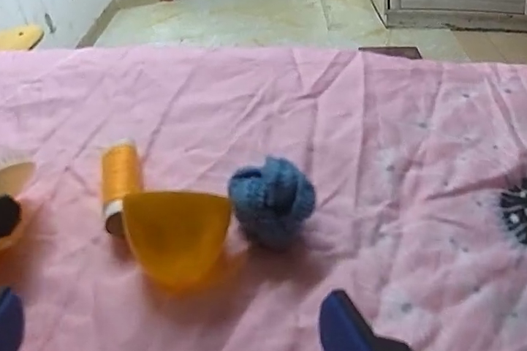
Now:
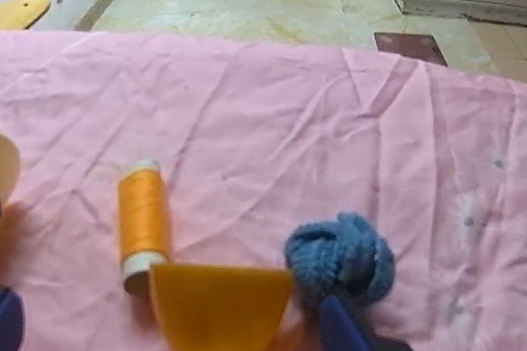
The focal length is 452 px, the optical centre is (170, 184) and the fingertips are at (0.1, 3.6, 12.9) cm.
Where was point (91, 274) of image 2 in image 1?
[80, 227]
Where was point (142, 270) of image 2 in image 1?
[117, 210]
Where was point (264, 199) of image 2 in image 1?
[219, 162]
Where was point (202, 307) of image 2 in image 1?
[158, 221]
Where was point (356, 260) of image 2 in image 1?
[277, 186]
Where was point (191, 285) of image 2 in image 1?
[149, 206]
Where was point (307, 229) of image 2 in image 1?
[243, 171]
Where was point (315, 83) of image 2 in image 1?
[265, 75]
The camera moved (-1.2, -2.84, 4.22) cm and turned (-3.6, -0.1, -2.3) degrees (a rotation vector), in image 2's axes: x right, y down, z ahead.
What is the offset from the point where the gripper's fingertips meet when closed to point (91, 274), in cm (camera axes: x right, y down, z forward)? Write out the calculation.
In image 1: (80, 227)
Lens distortion: small
Corrected for the turn = (80, 227) rotated by (3.6, 0.1, 2.3) degrees = (80, 195)
Shift in y = 195 - 274 = -79 px
Pixels from centre = 195 - 184 = 11 px
Depth = (focal length * move down - pixels from centre * move ahead) / shift = (452 * (-2.84) - 11 * 4.22) / (-79) = (-1283.68 - 46.42) / (-79) = -1330.1 / (-79) = 16.8 cm
Right of the camera = (x - centre x) * depth / focal length = (91 - 170) * 16.8 / 452 = -2.9 cm
Down from the camera = (y - centre y) * depth / focal length = (274 - 184) * 16.8 / 452 = 3.3 cm
From the fingertips = (right, down, depth) - fingertips = (-2.9, 3.3, 16.8) - (0.1, 3.6, 12.9) = (-3.0, -0.3, 3.9) cm
Between the fingers? no
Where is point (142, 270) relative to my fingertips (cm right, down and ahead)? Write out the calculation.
In image 1: (117, 210)
Lens distortion: small
Corrected for the turn = (117, 210) rotated by (3.6, 0.1, 2.3) degrees = (117, 179)
Shift in y = 179 - 270 = -91 px
Pixels from centre = 179 - 184 = -5 px
Depth = (focal length * move down - pixels from centre * move ahead) / shift = (452 * (-2.84) - (-5) * 4.22) / (-91) = (-1283.68 - (-21.1)) / (-91) = -1262.58 / (-91) = 13.9 cm
Right of the camera = (x - centre x) * depth / focal length = (142 - 170) * 13.9 / 452 = -0.9 cm
Down from the camera = (y - centre y) * depth / focal length = (270 - 184) * 13.9 / 452 = 2.6 cm
From the fingertips = (right, down, depth) - fingertips = (-0.9, 2.6, 13.9) - (0.1, 3.6, 12.9) = (-1.0, -1.0, 1.0) cm
Between the fingers? maybe
